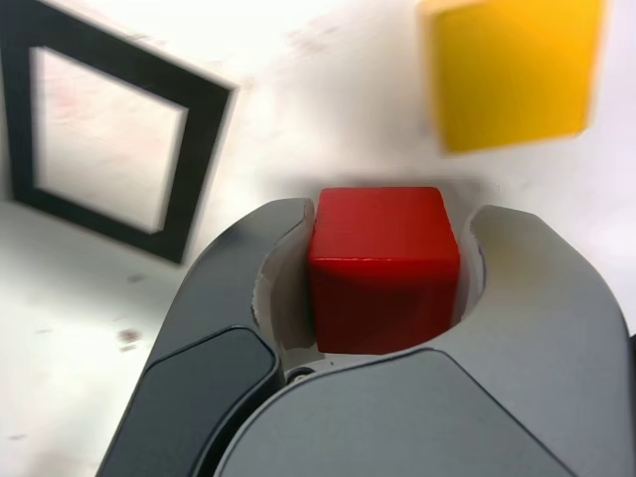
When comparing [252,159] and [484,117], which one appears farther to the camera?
[252,159]

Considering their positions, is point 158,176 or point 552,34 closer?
point 552,34

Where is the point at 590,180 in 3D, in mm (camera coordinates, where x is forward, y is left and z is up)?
(158, -114, 24)

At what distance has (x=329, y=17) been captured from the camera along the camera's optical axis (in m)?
0.136

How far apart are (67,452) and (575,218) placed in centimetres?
46.5

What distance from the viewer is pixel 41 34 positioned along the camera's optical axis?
0.498 feet

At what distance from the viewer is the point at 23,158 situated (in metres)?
0.186

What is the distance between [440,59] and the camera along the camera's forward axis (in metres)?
0.105

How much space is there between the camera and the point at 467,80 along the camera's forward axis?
107 mm

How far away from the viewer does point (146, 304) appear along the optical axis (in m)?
0.236

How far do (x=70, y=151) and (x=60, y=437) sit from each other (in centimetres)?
31.1

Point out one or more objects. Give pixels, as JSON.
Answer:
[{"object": "red cube", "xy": [383, 268]}]

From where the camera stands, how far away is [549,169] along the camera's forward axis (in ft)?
0.519

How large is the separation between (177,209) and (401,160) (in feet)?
0.363

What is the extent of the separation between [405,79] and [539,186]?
0.074 meters

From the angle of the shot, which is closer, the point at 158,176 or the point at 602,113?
the point at 602,113

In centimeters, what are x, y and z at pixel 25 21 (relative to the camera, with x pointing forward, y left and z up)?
(15.0, 11.3, 8.5)

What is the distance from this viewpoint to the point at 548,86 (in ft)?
0.344
